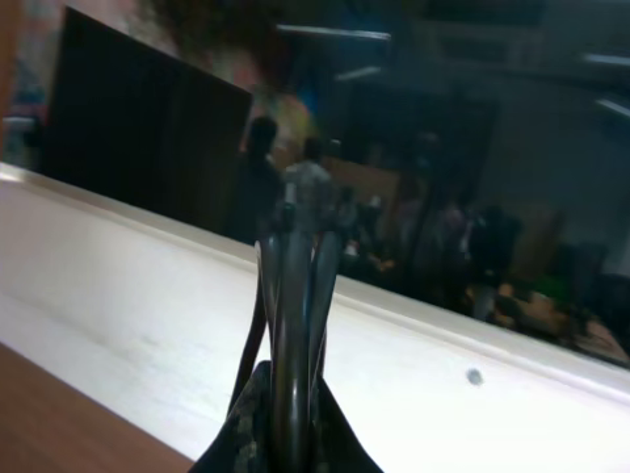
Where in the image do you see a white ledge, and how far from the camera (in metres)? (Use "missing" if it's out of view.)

(139, 315), 0.773 m

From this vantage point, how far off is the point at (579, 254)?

0.622 m

